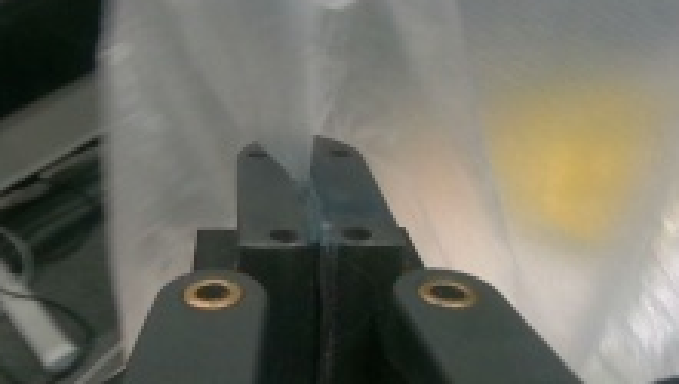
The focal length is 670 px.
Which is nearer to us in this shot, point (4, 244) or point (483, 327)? Point (483, 327)
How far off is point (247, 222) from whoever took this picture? 9.7 centimetres
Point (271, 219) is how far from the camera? 9.9 centimetres
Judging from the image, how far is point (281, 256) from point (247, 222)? 0.9 centimetres
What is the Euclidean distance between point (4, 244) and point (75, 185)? 44.1 centimetres
